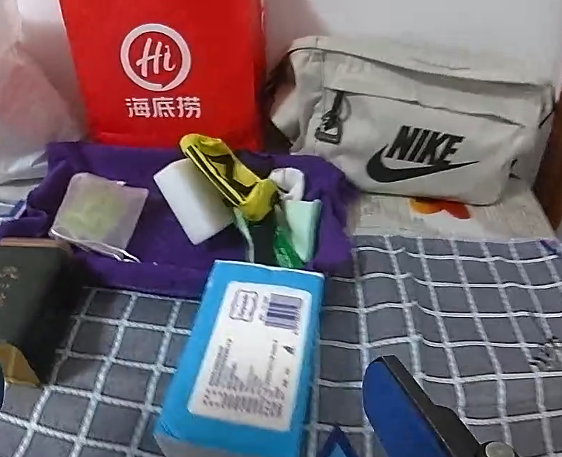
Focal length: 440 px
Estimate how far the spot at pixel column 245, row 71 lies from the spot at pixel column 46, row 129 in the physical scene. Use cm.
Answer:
26.9 centimetres.
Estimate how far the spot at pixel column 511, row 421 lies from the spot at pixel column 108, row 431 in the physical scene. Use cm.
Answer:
32.3 centimetres.
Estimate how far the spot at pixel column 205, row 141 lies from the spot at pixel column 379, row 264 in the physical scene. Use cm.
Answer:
21.6 centimetres.
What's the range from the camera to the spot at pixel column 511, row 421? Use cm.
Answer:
30.1 centimetres.
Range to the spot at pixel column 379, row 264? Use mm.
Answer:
433 millimetres.
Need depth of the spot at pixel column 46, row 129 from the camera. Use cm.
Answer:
49.6 centimetres.
